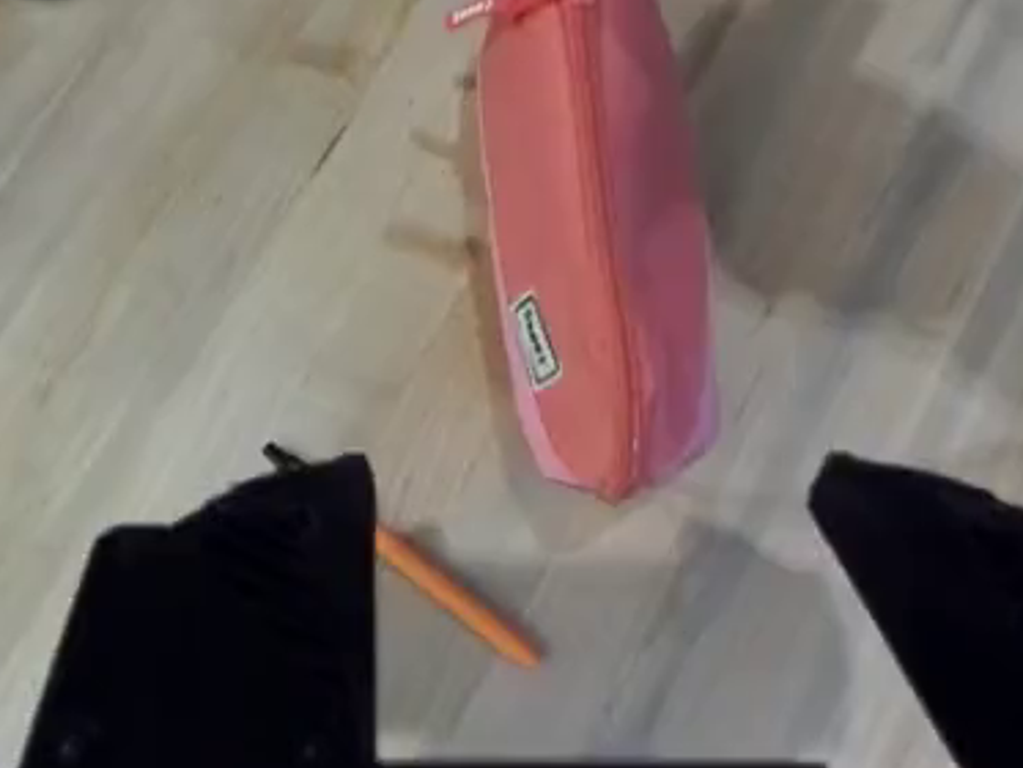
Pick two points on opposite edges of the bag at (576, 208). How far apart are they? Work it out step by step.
Real size ≈ 8.2 cm
Edge pixels: (490, 224), (695, 187)
Size in pixels = √((695 − 490)² + (224 − 187)²) = 208 px
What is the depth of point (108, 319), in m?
0.47
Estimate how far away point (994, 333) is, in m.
0.41
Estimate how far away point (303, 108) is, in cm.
48.3
